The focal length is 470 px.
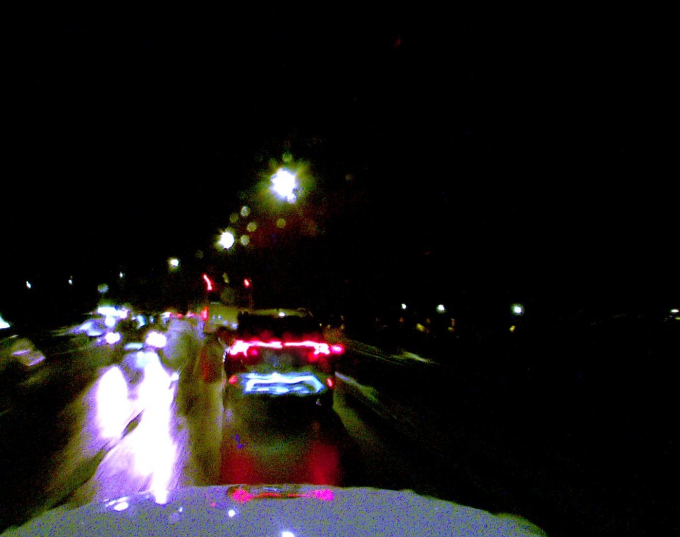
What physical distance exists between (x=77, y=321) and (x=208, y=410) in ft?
108

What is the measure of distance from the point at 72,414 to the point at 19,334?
4046 mm

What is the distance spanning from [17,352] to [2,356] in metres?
0.46

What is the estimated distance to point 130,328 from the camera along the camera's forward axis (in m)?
14.3

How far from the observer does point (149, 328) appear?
565 inches

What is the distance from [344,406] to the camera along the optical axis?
6.70 m

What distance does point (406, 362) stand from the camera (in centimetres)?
842

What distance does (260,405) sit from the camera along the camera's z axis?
6.08 m

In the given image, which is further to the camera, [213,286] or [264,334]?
[213,286]

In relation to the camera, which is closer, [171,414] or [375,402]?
[171,414]

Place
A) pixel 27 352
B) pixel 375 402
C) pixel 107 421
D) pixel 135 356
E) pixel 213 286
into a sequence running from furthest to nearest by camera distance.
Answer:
1. pixel 213 286
2. pixel 135 356
3. pixel 27 352
4. pixel 375 402
5. pixel 107 421

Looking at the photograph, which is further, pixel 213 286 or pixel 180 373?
pixel 213 286

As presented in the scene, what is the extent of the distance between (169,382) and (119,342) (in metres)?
6.11

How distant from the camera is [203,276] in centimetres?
2179

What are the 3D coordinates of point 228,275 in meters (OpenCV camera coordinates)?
(-5.36, 0.29, 22.21)

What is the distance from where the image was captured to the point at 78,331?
2220cm

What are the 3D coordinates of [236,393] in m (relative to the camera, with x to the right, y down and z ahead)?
(-1.38, 1.65, 6.09)

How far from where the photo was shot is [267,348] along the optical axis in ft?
20.7

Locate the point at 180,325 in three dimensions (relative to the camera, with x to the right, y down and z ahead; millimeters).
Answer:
(-19160, 6723, 54634)

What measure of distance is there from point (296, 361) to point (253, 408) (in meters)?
0.88

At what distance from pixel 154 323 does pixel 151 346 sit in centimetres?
229

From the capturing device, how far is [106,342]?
1411cm

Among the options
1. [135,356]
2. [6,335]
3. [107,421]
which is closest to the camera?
[107,421]
